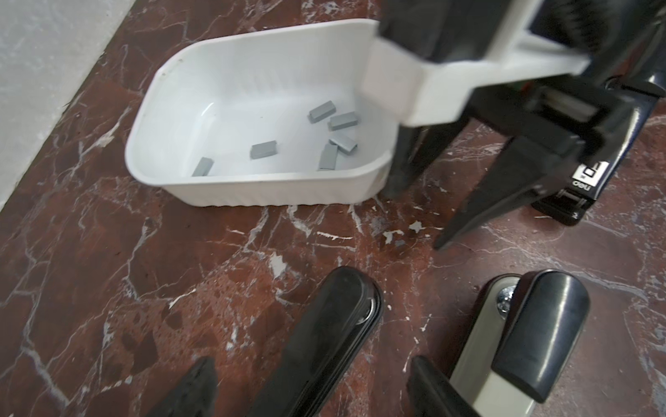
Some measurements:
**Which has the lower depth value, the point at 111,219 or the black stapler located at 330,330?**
The black stapler located at 330,330 sits closer.

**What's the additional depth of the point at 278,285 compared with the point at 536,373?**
The gap is 9.0 centimetres.

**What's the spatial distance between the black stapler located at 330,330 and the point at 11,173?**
Approximately 48.4 centimetres.

